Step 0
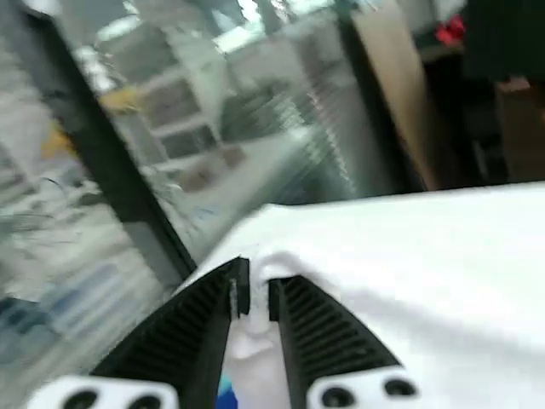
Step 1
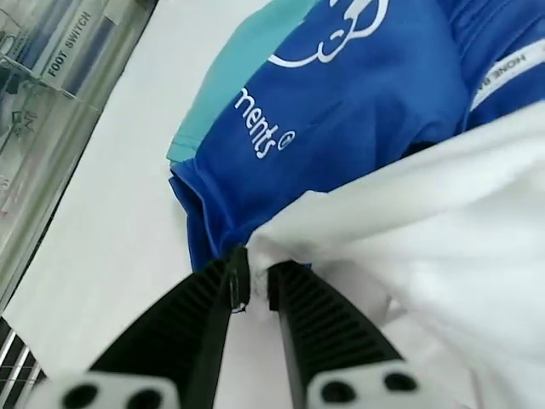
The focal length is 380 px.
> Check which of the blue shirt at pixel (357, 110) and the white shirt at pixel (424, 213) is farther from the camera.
the blue shirt
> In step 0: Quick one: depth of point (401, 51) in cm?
150.2 cm
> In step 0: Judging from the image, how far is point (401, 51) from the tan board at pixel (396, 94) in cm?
18.2 cm
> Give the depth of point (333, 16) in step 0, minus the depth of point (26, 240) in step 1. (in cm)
79.0 cm
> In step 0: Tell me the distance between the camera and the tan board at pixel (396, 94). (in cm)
146.5 cm
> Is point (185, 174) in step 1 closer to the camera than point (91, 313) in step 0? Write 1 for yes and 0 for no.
1
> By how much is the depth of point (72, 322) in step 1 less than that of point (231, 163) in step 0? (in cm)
53.7 cm
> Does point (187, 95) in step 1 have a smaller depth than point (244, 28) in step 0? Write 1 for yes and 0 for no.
1
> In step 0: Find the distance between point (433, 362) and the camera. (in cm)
32.1 cm
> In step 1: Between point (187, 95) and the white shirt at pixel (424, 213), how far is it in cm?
27.1 cm
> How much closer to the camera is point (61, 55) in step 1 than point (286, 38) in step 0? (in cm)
59.8 cm
